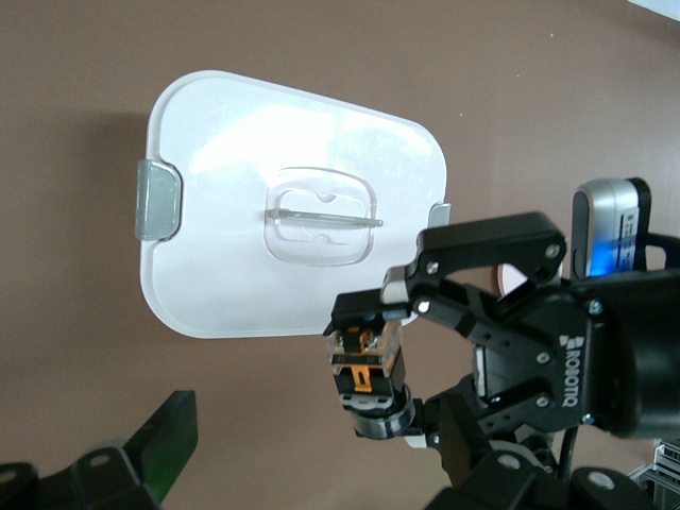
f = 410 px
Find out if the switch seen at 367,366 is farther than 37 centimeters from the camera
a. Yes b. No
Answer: b. No
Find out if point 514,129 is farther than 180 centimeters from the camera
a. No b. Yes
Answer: a. No
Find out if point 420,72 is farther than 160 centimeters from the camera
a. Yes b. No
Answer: b. No
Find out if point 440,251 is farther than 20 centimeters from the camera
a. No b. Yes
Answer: a. No
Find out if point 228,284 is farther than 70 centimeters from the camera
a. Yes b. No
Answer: b. No
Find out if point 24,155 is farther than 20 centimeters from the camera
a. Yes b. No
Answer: a. Yes
